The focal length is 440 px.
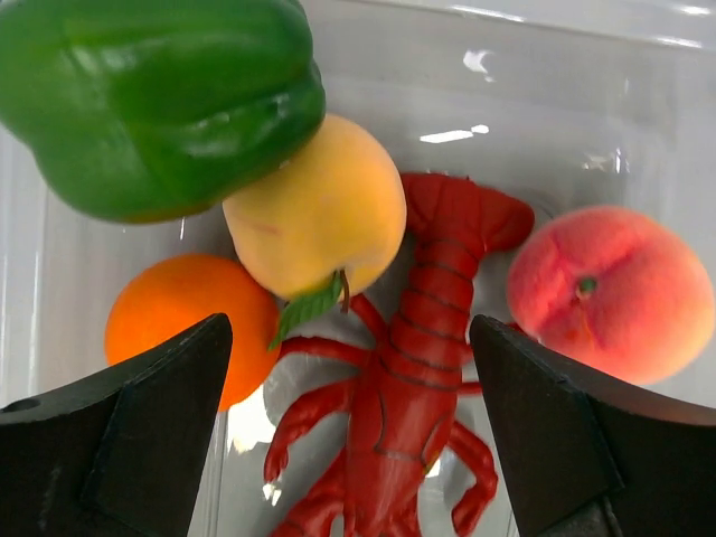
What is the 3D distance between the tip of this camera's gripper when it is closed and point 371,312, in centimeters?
7.4

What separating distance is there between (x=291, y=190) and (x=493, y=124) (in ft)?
0.44

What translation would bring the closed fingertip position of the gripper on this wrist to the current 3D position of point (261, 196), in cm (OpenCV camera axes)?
(-3.4, -4.7, 1.0)

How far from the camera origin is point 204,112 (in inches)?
5.01

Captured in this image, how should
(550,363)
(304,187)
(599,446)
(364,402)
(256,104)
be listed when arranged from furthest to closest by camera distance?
(364,402)
(304,187)
(256,104)
(550,363)
(599,446)

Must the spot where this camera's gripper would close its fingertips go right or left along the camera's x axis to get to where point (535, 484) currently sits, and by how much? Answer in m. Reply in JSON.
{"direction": "right", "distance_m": 0.043}

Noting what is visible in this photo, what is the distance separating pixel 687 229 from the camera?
0.798 ft

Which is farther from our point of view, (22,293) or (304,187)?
(22,293)

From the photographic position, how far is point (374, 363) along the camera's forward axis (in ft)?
0.71

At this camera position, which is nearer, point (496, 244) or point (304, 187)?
point (304, 187)

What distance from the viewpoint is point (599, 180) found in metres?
0.24

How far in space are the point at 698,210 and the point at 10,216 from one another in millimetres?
383

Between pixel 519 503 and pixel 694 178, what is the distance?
224mm

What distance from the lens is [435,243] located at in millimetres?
210

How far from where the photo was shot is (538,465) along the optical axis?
98mm

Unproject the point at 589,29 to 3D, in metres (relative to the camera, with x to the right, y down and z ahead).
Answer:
(0.123, -0.130, 0.230)

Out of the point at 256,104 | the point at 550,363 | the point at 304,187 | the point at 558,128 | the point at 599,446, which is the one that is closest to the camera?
the point at 599,446

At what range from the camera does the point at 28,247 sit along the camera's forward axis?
0.788 ft

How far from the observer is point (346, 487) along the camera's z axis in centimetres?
21.6

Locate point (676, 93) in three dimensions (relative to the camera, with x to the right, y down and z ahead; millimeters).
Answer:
(172, -97, 234)

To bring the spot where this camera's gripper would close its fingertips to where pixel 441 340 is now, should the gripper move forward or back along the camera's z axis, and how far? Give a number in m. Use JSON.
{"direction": "forward", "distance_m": 0.054}

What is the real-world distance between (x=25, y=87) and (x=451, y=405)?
0.20 meters

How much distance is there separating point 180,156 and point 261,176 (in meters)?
0.03

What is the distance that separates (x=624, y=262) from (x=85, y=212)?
196mm

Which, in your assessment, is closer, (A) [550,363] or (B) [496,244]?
(A) [550,363]

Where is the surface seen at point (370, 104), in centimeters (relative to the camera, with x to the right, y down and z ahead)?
(0.6, -9.0, 23.3)

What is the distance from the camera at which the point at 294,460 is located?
0.827 ft
